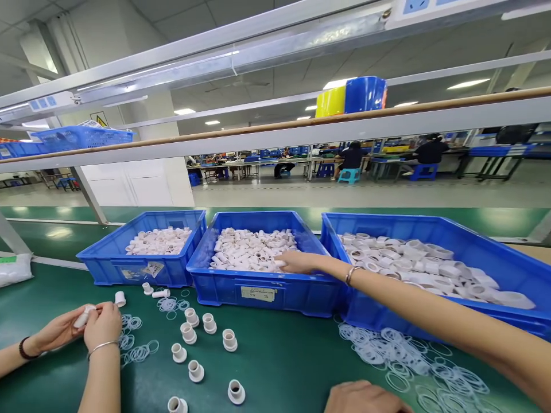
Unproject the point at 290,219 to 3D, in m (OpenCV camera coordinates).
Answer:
(0.058, 0.078, 0.881)

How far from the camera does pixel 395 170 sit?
6.03 m

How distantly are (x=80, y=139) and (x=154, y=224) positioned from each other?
61.6 cm

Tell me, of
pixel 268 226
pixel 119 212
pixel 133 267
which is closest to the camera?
pixel 133 267

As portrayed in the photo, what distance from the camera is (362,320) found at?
0.51 metres

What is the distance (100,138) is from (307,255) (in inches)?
31.84

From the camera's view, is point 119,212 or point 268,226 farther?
point 119,212

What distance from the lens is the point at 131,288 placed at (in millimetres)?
482

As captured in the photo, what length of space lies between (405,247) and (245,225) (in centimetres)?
57.1

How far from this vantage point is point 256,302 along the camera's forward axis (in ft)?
1.60

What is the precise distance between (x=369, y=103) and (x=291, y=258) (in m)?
0.45

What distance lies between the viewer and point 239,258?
62.0cm

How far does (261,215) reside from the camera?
87.1 cm

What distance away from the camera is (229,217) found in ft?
2.79

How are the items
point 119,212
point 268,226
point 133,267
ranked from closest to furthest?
1. point 133,267
2. point 268,226
3. point 119,212

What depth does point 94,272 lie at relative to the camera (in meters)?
0.43

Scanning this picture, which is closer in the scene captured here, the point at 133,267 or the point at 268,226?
the point at 133,267

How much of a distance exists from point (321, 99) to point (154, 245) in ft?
2.77

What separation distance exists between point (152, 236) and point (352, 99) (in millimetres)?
915

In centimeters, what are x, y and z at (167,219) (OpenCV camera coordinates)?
(-56.9, 9.5, 85.9)

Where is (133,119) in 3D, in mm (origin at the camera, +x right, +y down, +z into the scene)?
(-1657, -1429, 1752)

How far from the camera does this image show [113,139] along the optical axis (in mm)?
526
